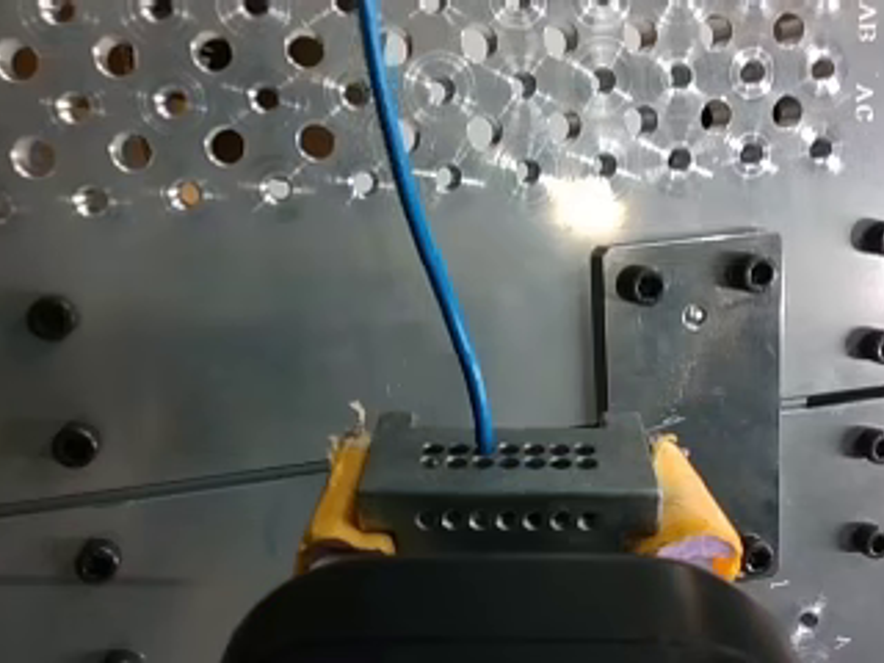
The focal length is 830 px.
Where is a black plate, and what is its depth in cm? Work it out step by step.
Location: (692, 374)
Opposite edges: (595, 389), (777, 389)
Size in the image = 777 - 595 = 182 px
Physical size ~ 5.1 cm
Depth = focal length * physical size / size in the image = 830 * 5.1 / 182 = 23.3 cm
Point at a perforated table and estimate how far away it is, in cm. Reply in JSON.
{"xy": [114, 316], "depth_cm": 19.1}
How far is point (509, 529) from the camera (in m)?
0.110
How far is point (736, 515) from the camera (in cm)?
23.4
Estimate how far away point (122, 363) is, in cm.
19.4
